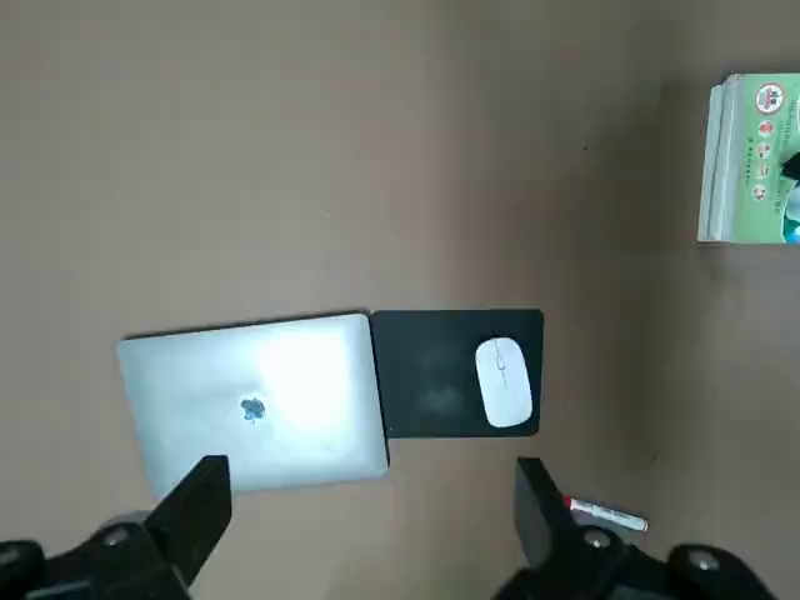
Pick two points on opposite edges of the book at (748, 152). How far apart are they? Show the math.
Physical span ≈ 17.4 cm
Edges: (748, 74), (748, 243)
Apparent span = 243 − 74 = 169 px
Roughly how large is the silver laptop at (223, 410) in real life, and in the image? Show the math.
Physical span ≈ 30.2 cm
Edges: (135, 421), (377, 393)
Apparent span = √((377 − 135)² + (421 − 393)²) = 244 px
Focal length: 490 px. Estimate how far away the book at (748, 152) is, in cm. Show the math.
Distance from the camera = focal length × physical span / apparent span = 490 × 17.4 / 169 = 50.4 cm
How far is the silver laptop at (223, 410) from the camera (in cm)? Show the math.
Distance from the camera = focal length × physical span / apparent span = 490 × 30.2 / 244 = 60.6 cm
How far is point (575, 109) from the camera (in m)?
0.54
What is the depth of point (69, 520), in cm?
62.9
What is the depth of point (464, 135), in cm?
54.7
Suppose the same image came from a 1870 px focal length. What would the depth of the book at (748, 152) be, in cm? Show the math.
Distance from the camera = focal length × physical span / apparent span = 1870 × 17.4 / 169 = 192.5 cm
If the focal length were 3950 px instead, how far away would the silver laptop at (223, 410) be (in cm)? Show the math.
Distance from the camera = focal length × physical span / apparent span = 3950 × 30.2 / 244 = 488.9 cm
